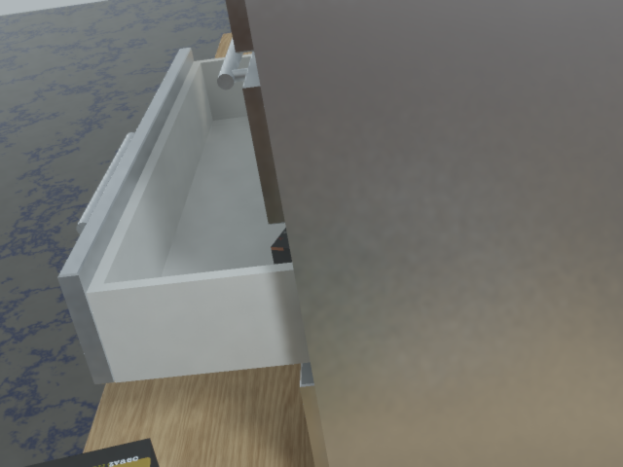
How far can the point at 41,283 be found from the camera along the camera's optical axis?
2.127 m

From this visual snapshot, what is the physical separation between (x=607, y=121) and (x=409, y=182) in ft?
0.318

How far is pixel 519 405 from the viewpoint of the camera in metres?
0.471

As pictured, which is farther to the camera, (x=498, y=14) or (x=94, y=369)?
(x=94, y=369)

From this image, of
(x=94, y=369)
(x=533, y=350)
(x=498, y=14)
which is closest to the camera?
(x=498, y=14)

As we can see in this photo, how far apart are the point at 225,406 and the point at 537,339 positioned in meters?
0.270

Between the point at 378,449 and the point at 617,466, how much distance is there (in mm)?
145

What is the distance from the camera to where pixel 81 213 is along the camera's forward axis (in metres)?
2.459

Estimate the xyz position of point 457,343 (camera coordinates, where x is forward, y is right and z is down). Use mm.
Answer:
(451, 80, 60)

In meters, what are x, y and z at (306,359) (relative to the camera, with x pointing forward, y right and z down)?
(0.485, -0.003, 0.074)

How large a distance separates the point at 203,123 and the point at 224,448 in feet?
1.120

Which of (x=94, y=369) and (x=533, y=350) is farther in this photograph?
(x=94, y=369)

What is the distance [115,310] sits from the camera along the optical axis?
0.470 metres

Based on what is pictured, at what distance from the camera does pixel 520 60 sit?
0.372 metres

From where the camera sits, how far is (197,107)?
0.782 meters

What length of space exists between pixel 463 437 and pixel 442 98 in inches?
8.30

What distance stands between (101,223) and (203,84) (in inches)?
13.85

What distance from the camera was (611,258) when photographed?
42.2 cm

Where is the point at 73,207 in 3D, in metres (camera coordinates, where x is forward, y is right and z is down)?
(2.503, -0.717, -0.078)

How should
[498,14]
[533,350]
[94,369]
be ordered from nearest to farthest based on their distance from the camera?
1. [498,14]
2. [533,350]
3. [94,369]

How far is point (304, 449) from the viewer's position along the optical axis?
22.64 inches

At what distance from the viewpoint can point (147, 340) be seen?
1.574ft
